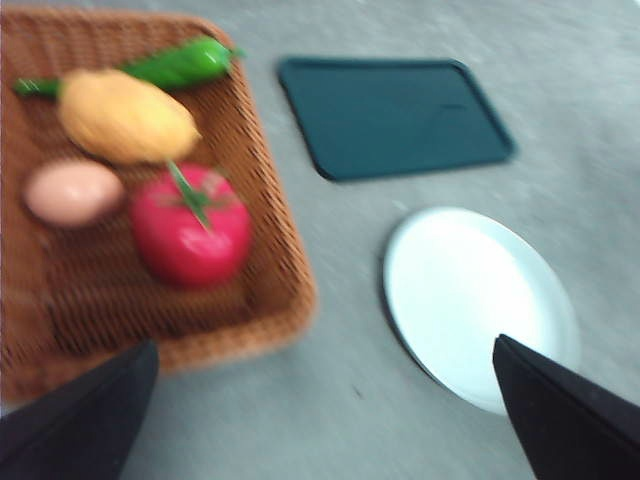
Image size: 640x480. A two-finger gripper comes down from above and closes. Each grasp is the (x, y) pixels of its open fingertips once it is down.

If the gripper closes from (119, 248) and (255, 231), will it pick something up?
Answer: Yes

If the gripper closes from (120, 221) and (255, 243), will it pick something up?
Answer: Yes

